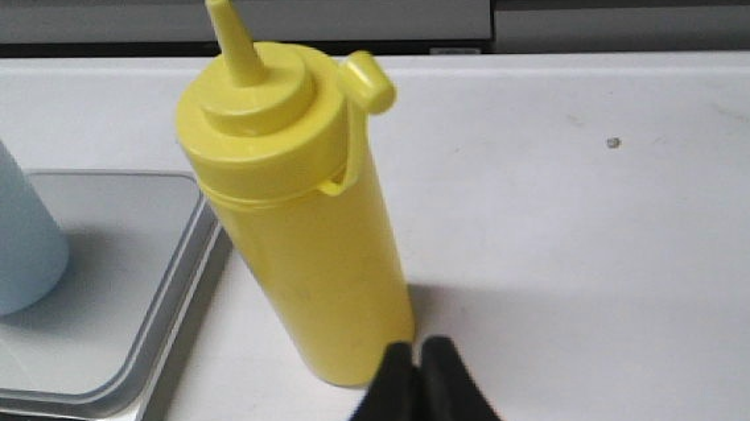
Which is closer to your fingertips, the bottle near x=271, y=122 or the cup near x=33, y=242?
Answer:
the bottle
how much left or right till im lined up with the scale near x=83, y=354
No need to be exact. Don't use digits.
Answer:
six inches left
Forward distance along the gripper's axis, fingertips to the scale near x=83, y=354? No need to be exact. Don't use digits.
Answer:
seven inches
